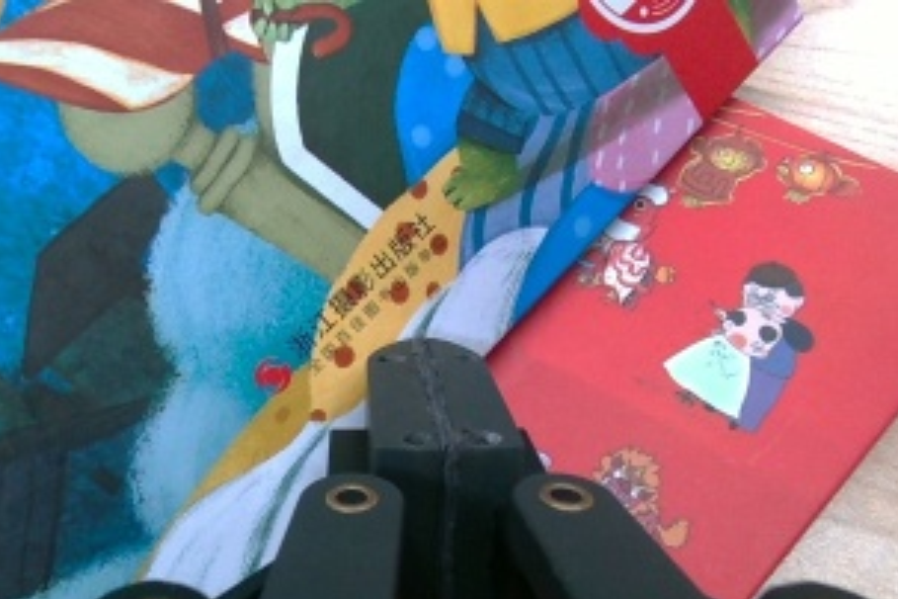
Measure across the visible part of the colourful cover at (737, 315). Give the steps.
Physical span ≈ 5.6 cm
Edges: (617, 219), (881, 430)
Apparent span = √((881 − 617)² + (430 − 219)²) = 338 px
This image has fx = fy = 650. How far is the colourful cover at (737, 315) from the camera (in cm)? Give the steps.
Distance = focal length × physical span ÷ apparent span = 650 × 5.6 ÷ 338 = 10.8 cm
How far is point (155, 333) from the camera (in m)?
0.09
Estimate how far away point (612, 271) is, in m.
0.12
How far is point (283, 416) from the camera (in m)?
0.10
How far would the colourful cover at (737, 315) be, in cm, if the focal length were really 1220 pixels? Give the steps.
Distance = focal length × physical span ÷ apparent span = 1220 × 5.6 ÷ 338 = 20.2 cm
